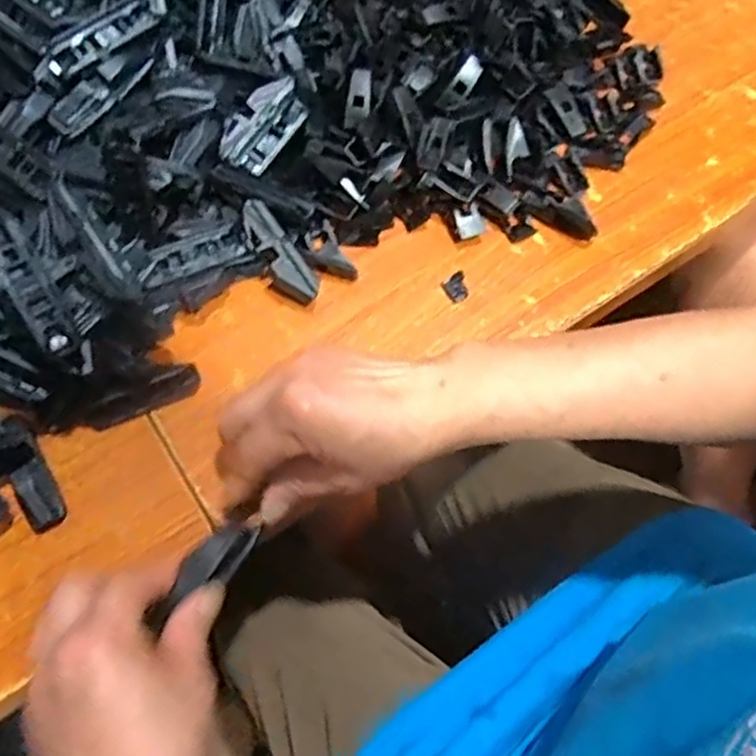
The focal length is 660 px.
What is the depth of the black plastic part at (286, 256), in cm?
42.5
